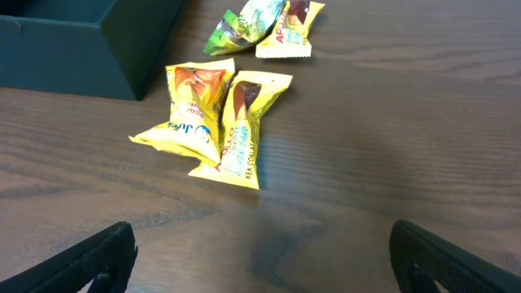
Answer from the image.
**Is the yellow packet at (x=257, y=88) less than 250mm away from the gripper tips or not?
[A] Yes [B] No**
A

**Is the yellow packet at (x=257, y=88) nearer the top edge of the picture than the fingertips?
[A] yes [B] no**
A

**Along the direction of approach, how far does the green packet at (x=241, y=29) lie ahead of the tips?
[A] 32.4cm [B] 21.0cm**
B

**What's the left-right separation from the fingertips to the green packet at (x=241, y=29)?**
1.8cm left

